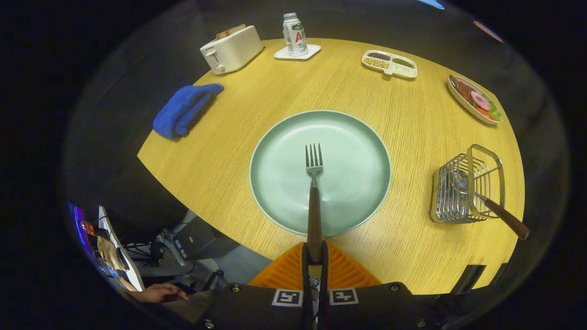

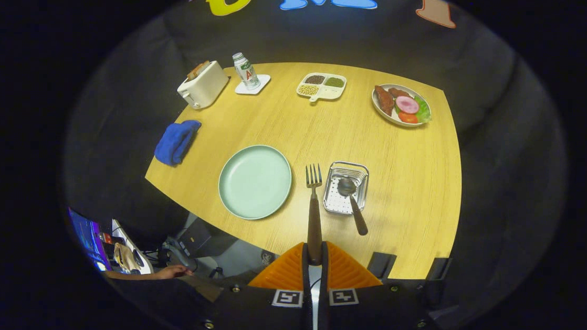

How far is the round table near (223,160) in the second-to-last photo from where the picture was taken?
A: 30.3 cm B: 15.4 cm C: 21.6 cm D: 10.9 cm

A

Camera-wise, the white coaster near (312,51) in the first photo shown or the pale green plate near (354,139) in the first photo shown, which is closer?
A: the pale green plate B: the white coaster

A

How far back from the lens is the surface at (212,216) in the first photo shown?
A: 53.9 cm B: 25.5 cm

B

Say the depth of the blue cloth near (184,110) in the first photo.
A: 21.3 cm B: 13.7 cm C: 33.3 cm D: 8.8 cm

C

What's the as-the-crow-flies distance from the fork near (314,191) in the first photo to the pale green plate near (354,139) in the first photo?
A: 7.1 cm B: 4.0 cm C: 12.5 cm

C

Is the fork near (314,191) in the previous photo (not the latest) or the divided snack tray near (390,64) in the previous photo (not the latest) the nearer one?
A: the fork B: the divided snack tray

A

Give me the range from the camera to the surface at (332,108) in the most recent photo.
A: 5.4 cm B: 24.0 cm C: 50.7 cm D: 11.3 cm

C

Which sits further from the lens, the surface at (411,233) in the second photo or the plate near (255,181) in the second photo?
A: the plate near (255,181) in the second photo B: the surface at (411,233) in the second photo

A

